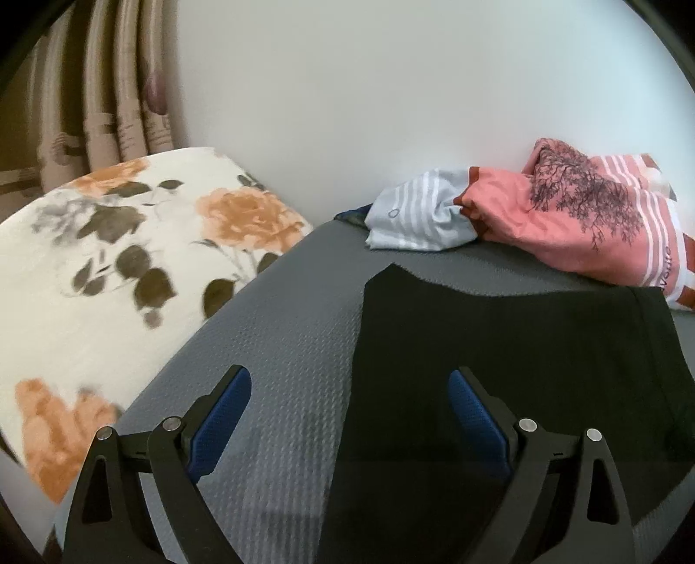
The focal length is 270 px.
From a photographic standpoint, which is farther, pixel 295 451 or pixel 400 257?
pixel 400 257

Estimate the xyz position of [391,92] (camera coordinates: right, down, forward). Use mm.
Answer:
(72, -337, 350)

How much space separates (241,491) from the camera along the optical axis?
0.381 ft

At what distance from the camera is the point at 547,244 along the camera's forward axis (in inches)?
9.60

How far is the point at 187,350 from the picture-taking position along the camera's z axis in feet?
0.70

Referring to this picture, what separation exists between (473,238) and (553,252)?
0.369ft

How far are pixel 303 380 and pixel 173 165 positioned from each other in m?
0.43

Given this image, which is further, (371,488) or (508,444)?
(371,488)

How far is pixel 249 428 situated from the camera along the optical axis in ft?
0.50

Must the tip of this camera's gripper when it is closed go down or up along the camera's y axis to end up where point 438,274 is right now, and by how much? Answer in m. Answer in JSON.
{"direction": "up", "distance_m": 0.055}

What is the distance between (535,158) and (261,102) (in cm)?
51.7

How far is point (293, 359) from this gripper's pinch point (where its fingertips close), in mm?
87

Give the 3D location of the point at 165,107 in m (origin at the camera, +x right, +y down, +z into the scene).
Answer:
(-0.470, -0.475, 0.435)

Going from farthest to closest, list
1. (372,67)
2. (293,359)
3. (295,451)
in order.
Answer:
(372,67), (293,359), (295,451)

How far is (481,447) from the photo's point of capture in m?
0.07

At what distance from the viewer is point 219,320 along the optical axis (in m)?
0.25

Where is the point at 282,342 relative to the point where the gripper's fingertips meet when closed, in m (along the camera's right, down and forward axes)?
(-0.056, 0.008, 0.089)

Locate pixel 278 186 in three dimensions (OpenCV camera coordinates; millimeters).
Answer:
(-150, -228, 525)

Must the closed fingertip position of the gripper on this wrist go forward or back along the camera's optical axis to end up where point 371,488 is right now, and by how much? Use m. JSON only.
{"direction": "back", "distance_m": 0.021}

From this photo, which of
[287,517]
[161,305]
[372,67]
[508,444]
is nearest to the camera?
[508,444]

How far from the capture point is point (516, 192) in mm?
282

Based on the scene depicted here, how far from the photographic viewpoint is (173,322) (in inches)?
8.93

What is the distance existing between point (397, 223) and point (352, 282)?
11.3 centimetres

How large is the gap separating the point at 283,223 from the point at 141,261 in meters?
0.24

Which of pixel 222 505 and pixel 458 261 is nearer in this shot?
pixel 222 505

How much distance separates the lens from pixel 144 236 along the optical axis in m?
0.25

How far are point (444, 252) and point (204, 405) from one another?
313 millimetres
